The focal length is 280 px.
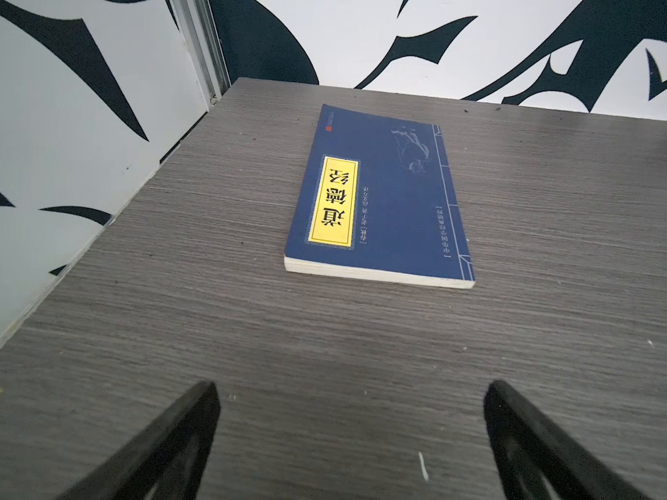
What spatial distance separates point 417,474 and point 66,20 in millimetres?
406

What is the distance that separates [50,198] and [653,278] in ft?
1.606

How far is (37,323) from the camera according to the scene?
0.187 meters

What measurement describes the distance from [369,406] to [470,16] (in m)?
0.408

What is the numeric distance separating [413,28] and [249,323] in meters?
0.377

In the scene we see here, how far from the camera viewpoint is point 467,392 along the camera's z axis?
0.154 m

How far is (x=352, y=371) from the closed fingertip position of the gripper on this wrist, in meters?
0.069

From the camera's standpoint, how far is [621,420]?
14.3cm

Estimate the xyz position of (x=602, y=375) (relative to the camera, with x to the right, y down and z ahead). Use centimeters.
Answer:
(15.6, 6.8, 15.6)

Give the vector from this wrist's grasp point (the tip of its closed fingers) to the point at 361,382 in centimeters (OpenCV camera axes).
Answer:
(1.2, 2.2, 6.3)

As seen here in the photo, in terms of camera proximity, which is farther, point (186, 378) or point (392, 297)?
point (392, 297)

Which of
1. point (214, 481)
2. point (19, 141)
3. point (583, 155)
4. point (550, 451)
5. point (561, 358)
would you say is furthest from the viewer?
point (583, 155)

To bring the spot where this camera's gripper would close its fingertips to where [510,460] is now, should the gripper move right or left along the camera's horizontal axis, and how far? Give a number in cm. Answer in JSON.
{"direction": "right", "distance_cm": 4.7}

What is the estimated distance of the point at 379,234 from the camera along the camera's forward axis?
0.205m

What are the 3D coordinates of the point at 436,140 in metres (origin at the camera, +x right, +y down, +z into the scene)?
(0.107, -0.106, 0.279)

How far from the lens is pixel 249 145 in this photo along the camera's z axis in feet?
0.972

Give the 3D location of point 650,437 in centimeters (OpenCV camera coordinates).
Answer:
(16.3, 9.0, 13.8)

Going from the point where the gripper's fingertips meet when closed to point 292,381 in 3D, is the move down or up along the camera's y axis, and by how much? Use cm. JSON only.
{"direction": "down", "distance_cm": 2.1}

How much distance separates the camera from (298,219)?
20.9 cm

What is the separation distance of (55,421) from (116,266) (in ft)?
0.298

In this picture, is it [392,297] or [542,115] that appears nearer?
[392,297]

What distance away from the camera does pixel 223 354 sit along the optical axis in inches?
6.73

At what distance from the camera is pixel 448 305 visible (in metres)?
0.184

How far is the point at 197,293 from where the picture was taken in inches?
7.67

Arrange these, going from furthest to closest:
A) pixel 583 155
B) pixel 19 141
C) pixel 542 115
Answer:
pixel 542 115
pixel 583 155
pixel 19 141

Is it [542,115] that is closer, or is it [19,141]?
[19,141]

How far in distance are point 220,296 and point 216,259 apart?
3.0 centimetres
